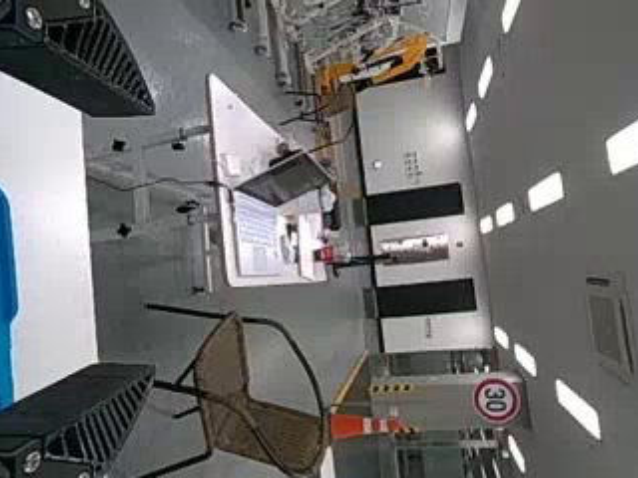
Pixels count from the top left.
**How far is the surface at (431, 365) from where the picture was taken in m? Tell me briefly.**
The surface at (431, 365) sits about 9.86 m away.

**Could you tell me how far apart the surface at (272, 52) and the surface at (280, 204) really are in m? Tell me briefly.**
Somewhere around 3.30 m.

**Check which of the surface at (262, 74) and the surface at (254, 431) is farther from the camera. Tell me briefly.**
the surface at (262, 74)

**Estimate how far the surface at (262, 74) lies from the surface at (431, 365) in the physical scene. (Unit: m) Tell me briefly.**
Roughly 7.98 m in a straight line.

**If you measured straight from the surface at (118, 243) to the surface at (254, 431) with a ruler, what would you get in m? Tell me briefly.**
Roughly 0.96 m in a straight line.

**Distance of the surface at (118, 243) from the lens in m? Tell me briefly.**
The surface at (118, 243) sits about 1.78 m away.

